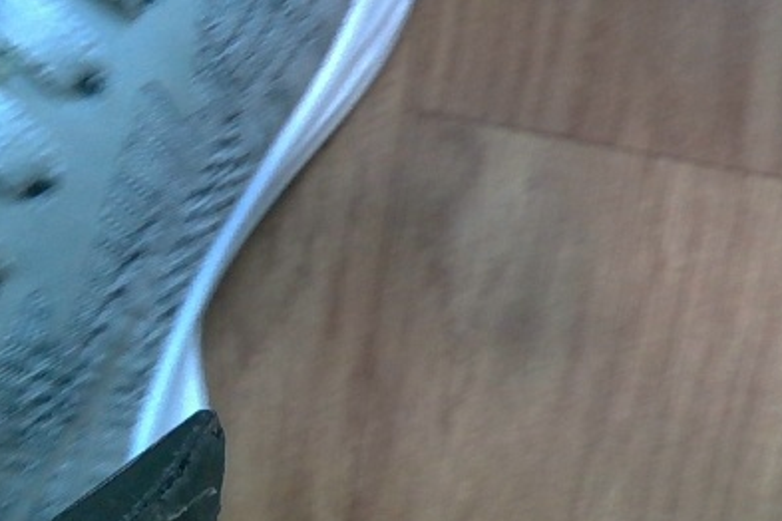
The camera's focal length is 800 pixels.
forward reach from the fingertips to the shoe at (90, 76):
2.0 centimeters
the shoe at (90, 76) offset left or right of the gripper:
5.7 centimeters left
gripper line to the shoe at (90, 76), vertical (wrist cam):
4.1 centimeters up
